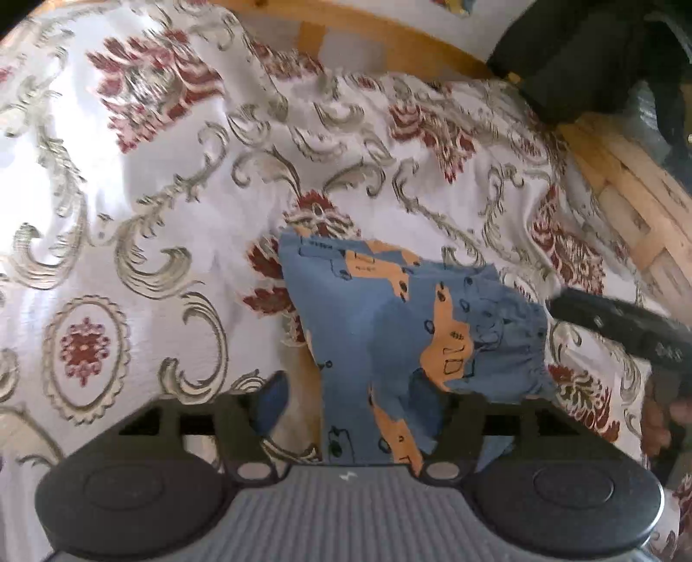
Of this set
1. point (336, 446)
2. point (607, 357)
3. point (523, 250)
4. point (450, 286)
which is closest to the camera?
point (336, 446)

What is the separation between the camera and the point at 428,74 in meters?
0.539

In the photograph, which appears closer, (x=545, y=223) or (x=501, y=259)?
(x=501, y=259)

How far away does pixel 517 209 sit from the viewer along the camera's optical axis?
1.286 feet

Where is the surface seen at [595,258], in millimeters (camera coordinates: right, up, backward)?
(364, 62, -370)

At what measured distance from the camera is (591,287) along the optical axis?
14.34 inches

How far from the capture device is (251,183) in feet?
0.903

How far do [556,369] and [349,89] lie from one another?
0.437m

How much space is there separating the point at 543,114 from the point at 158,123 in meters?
0.555

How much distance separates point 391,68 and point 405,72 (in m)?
0.031

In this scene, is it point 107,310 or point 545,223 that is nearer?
point 107,310

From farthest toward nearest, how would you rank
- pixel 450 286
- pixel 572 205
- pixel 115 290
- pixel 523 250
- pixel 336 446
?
pixel 572 205 → pixel 523 250 → pixel 450 286 → pixel 115 290 → pixel 336 446

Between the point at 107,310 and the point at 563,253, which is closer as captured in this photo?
the point at 107,310

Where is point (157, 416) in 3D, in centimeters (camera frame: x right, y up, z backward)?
(-5.4, -3.3, -7.5)

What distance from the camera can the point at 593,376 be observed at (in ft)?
0.859

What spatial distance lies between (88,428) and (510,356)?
27.7 cm

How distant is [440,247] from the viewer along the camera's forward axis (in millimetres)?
326

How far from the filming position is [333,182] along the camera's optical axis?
1.014 ft

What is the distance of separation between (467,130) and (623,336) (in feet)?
1.369

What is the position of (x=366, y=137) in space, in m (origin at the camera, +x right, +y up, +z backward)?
(0.020, 0.186, -0.334)

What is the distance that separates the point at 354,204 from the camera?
0.322 m

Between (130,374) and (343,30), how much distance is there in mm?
608

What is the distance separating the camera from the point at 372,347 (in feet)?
0.573
